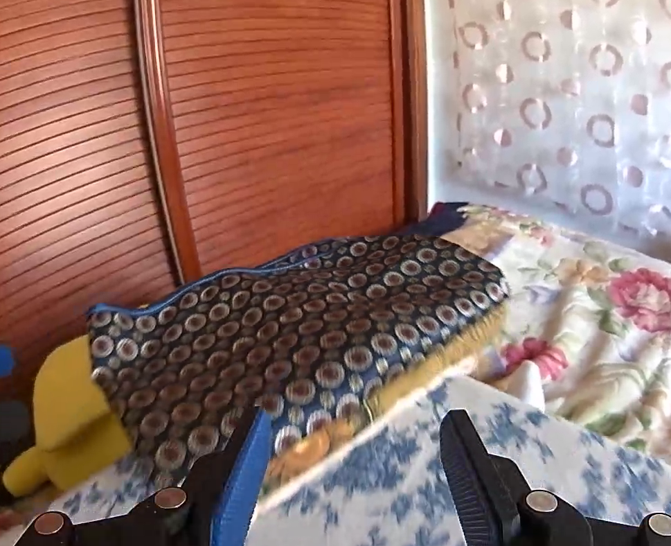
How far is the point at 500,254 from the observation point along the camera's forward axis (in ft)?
3.367

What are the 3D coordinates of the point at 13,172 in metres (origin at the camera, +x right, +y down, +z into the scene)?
(-0.515, -0.172, 0.526)

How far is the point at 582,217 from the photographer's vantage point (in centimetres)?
171.5

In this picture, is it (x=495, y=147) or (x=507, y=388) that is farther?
(x=495, y=147)

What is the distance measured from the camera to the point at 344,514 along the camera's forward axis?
232 mm

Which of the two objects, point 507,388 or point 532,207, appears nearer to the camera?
point 507,388

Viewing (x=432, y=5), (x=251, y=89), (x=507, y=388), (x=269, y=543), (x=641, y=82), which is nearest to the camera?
(x=269, y=543)

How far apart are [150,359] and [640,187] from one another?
1.902 metres

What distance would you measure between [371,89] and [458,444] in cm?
107.9

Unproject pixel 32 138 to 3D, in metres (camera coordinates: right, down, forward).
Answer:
(-0.486, -0.226, 0.535)

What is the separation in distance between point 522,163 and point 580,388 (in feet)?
4.877

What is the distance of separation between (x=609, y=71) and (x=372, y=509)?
6.144 feet

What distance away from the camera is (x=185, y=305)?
32.0cm

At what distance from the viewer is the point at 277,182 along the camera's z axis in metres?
0.908

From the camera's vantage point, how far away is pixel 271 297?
0.325 m

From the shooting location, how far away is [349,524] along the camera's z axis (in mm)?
226

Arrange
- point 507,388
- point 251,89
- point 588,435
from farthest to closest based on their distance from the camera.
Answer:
point 251,89 → point 507,388 → point 588,435

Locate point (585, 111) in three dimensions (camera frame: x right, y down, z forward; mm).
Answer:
(1058, -717, 1517)

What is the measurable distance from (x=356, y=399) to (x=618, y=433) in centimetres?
53.9

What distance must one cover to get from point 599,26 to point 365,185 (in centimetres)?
130.3

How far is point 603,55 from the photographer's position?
135.3 centimetres

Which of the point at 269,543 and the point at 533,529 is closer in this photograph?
the point at 533,529

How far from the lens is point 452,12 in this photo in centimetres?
174.7
